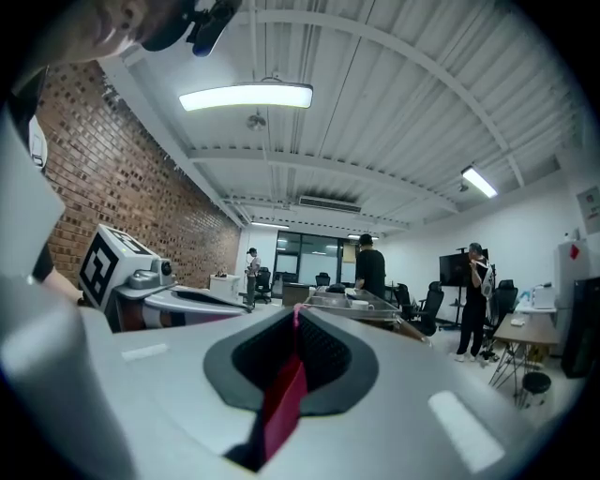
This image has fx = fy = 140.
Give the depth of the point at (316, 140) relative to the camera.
approximately 2.0 m
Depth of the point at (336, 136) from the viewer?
approximately 1.9 m
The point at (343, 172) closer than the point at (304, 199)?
yep
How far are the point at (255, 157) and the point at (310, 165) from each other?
approximately 0.9 m
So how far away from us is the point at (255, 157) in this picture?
approximately 2.2 m
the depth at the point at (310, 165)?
approximately 2.3 m
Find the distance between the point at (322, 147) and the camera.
approximately 2.2 m
